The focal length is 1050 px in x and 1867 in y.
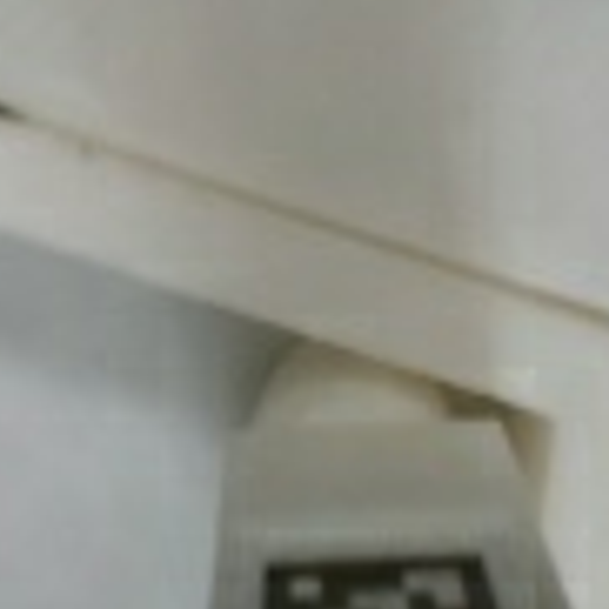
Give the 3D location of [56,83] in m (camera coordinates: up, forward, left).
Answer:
(0.013, 0.114, 0.026)

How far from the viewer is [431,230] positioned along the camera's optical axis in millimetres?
115

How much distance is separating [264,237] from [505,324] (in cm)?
2.7

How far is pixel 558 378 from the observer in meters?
0.12

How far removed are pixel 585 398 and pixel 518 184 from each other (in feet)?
0.05

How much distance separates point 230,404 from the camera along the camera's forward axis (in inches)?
5.63

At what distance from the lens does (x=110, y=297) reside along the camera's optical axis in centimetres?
14.2

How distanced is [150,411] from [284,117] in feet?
0.13

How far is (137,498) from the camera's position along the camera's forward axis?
145 millimetres

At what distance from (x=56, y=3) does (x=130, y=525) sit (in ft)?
0.15

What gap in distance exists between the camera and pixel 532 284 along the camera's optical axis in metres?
0.12

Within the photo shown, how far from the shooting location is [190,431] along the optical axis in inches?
5.66

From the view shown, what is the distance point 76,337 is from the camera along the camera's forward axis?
143mm

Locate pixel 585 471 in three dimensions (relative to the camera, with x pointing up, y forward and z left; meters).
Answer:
(-0.010, 0.117, -0.031)

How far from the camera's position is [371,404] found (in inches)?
4.71

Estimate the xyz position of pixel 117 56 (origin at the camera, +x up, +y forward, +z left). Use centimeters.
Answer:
(1.5, 11.4, 2.0)

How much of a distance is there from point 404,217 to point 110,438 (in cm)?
5.0
